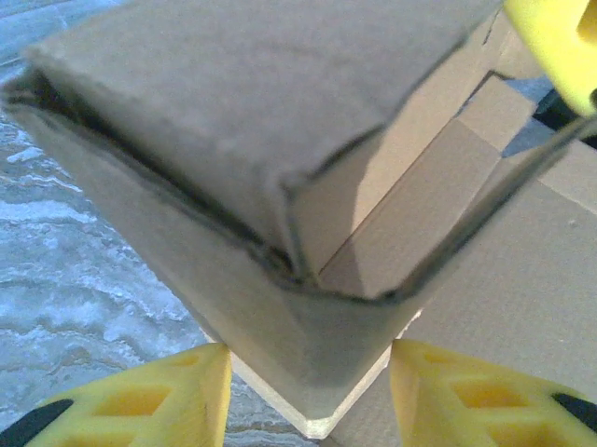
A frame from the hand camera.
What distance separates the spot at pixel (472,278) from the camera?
188 mm, roughly.
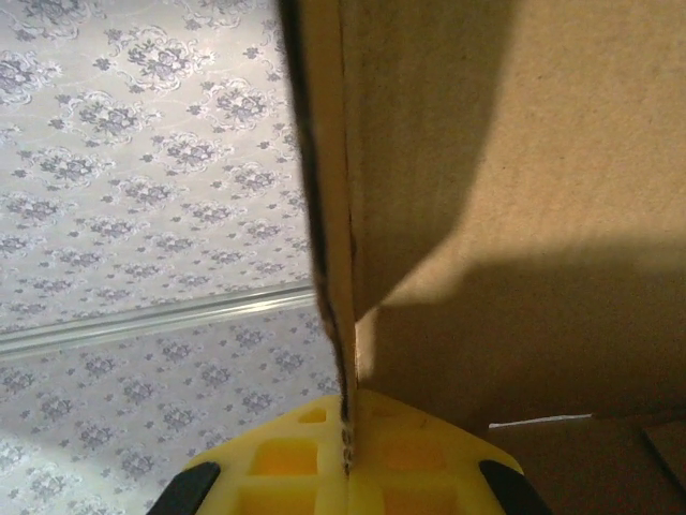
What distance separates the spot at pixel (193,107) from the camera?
423 mm, roughly.
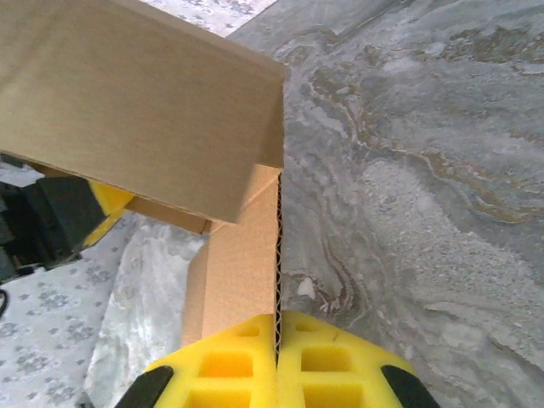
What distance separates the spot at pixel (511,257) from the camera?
196 mm, roughly.
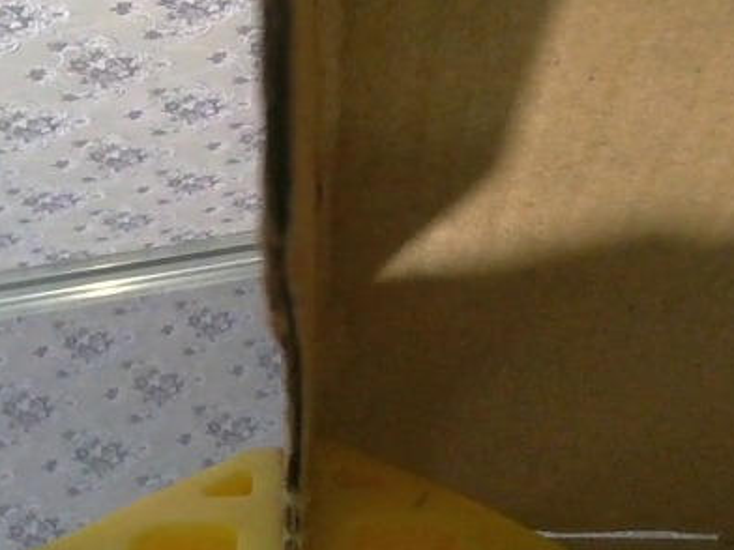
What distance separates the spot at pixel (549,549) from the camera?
70 mm, roughly.
